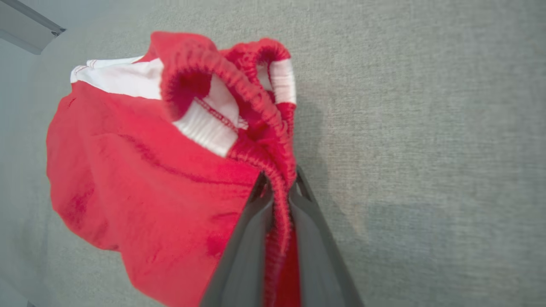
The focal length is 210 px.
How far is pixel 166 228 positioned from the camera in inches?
6.06

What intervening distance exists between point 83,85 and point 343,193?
30.5 cm

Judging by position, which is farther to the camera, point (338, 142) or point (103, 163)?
point (103, 163)

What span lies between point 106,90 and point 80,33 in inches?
8.99

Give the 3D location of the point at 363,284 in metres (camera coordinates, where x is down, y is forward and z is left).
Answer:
(0.072, 0.114, -0.050)

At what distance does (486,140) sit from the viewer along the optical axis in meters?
0.11

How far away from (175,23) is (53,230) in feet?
0.91

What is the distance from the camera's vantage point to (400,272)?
10.9 cm

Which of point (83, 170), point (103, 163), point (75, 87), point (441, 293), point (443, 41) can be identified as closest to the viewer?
point (441, 293)

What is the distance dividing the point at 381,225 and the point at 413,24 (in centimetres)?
13.0

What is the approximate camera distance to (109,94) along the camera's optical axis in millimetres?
218

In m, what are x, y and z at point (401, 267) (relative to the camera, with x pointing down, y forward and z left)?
(0.061, 0.109, -0.068)

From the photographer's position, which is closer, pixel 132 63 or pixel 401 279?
pixel 401 279

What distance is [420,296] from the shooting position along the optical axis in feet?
0.34

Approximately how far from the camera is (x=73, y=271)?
0.21 metres

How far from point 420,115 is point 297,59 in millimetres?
90

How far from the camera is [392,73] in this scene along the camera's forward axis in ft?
0.43

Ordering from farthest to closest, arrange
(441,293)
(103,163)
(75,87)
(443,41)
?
1. (75,87)
2. (103,163)
3. (443,41)
4. (441,293)

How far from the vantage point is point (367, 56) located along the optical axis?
0.457 feet

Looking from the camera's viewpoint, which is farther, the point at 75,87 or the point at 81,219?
the point at 75,87

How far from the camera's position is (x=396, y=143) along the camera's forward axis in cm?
12.1

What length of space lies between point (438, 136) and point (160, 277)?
0.650 ft

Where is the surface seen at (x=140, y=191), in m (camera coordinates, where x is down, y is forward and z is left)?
(0.032, 0.171, 0.109)
